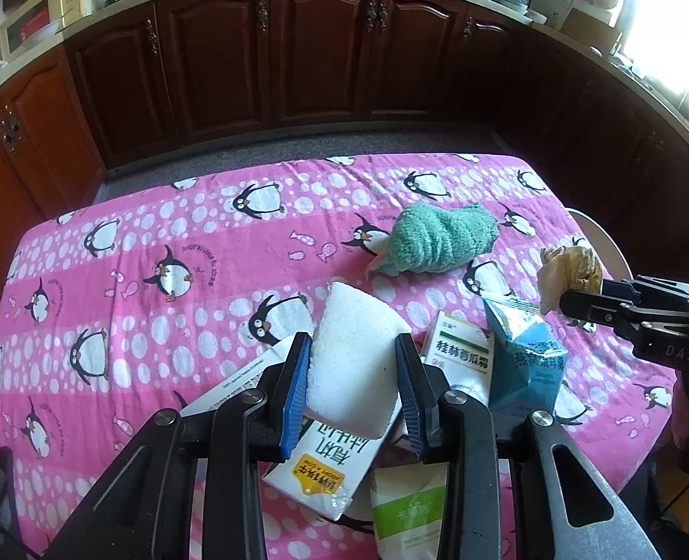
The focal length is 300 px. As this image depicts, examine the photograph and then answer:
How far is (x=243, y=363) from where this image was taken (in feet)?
0.677

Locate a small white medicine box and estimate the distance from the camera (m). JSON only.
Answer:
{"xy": [459, 349], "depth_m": 0.193}

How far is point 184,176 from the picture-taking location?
104.2 cm

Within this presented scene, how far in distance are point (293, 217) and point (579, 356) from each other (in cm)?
32.9

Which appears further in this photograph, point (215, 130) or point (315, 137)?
point (315, 137)

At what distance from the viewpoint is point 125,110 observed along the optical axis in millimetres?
776

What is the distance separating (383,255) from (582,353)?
0.238 meters

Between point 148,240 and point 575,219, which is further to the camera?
point 575,219

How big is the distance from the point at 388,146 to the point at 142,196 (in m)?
1.196

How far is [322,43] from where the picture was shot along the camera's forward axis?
2.781 ft

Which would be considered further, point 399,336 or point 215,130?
point 215,130

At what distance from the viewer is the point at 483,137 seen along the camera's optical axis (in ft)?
4.680

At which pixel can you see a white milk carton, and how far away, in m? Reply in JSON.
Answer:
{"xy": [318, 466], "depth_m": 0.142}

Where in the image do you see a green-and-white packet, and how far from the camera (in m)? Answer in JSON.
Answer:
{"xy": [409, 515], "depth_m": 0.133}

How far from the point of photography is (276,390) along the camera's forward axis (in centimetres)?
7.8

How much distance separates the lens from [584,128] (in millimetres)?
832

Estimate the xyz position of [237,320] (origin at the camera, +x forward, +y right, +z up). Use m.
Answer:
(0.224, -0.085, -0.033)

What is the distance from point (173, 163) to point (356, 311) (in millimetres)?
1320

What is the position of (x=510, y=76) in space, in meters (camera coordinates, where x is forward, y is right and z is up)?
(1.093, 0.864, 1.065)

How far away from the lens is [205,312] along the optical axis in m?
0.224

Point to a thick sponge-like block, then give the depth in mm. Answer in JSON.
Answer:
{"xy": [351, 362], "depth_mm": 110}
